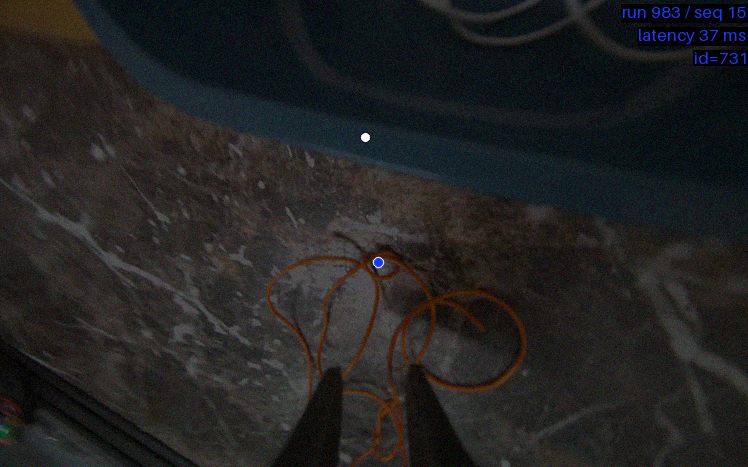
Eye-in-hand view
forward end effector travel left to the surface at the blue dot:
3.7 centimeters
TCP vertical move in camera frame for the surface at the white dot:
Up
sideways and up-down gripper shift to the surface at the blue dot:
Right: 0.3 centimeters, up: 2.3 centimeters
